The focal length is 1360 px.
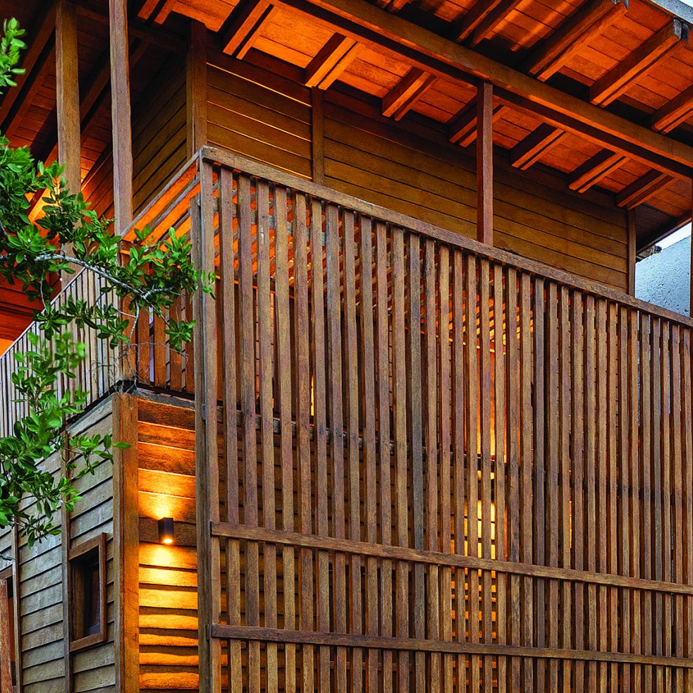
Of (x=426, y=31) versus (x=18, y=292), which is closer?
(x=426, y=31)

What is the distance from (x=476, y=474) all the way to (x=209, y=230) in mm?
2213

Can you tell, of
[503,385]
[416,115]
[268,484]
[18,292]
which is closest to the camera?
[268,484]

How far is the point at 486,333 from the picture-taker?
8141 millimetres

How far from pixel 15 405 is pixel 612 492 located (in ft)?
13.4

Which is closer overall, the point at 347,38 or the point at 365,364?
the point at 365,364

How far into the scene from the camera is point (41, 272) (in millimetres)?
5531

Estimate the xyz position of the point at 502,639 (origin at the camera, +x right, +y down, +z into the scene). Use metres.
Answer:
(0.89, 1.67, 7.73)

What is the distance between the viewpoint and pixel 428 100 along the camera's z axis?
1034cm

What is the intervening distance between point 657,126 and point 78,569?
18.2 feet

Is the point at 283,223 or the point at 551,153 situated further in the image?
the point at 551,153

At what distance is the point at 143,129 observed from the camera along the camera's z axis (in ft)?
34.1

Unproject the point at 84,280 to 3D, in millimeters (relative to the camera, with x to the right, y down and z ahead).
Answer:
(-1537, -392, 8092)

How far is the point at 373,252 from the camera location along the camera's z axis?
25.1ft

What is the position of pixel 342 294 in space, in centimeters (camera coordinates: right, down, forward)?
(-2, -29, 753)

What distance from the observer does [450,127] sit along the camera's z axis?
10.8 metres

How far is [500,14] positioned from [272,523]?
413 cm

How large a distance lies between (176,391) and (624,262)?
542cm

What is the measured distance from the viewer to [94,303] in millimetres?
7287

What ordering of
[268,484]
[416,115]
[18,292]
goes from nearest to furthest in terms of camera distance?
1. [268,484]
2. [416,115]
3. [18,292]

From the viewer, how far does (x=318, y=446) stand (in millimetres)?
7175

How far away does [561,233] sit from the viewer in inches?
454

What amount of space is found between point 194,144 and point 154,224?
1.84 m
